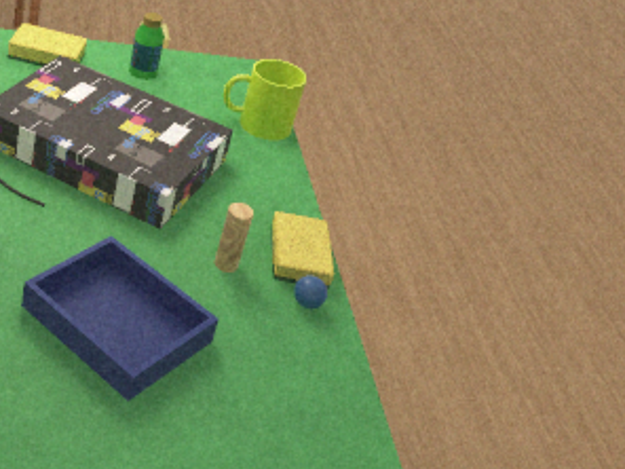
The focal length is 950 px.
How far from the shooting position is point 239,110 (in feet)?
4.829

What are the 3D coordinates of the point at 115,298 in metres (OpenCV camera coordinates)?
(-0.231, 0.077, 1.108)

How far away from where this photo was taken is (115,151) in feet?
4.082

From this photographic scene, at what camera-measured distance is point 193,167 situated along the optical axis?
126.2cm

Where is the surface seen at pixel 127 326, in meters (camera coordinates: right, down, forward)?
(-0.210, 0.106, 1.080)

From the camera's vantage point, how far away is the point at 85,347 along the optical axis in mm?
1013

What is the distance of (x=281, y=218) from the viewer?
1.279m

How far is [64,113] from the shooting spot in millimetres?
1282

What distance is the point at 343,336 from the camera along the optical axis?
3.857 feet

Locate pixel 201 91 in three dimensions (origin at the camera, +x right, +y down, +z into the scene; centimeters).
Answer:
(-17.9, -23.2, 153.4)

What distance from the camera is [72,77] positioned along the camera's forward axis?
136.1cm

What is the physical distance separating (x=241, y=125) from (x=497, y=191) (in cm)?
155.1

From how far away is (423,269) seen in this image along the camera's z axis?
2511mm
